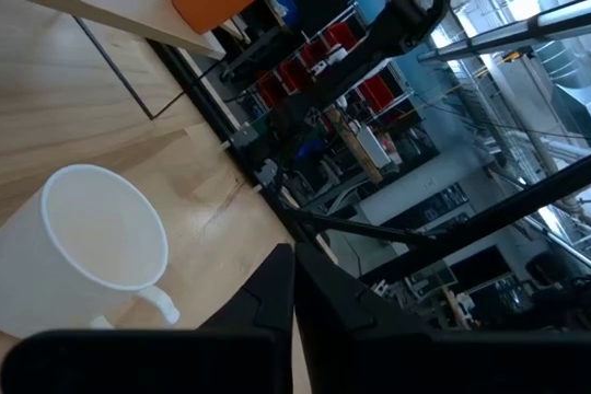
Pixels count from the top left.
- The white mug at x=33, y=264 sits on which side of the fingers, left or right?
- left
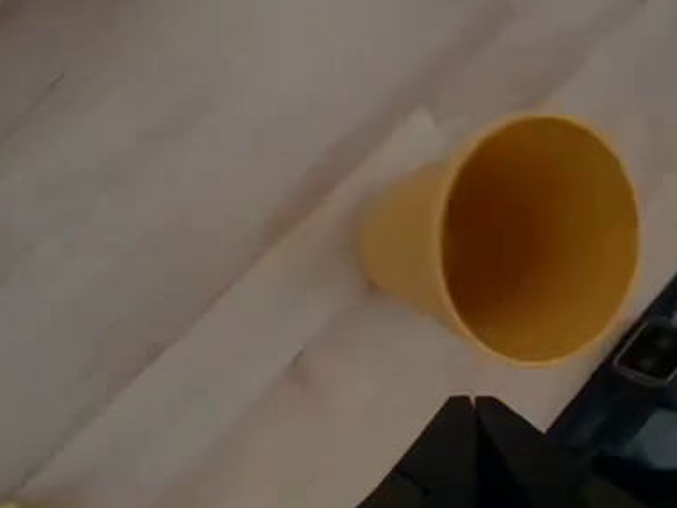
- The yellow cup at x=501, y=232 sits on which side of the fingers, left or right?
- right
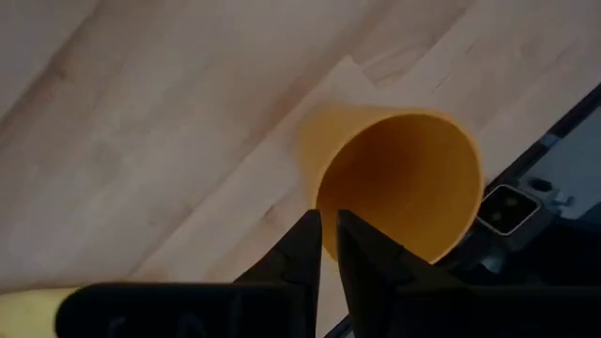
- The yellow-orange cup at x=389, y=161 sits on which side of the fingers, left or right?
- right
